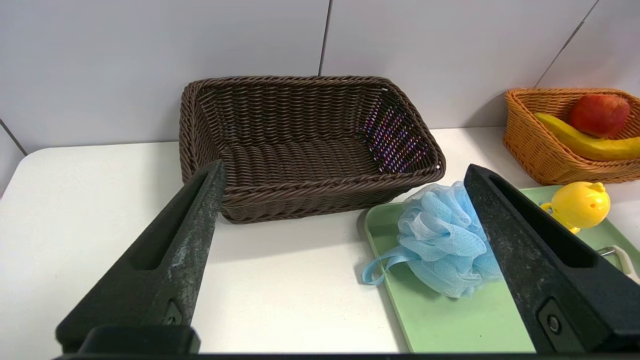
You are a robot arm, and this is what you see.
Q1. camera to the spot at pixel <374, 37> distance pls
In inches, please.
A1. 16.9

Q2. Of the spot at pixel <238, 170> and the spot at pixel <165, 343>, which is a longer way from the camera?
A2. spot at pixel <238, 170>

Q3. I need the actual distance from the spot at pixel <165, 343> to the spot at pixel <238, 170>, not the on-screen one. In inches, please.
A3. 15.6

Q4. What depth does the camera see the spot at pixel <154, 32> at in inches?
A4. 14.2

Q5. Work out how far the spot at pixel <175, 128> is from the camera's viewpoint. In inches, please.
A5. 18.2

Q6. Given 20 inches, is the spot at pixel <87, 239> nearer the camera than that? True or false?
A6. true

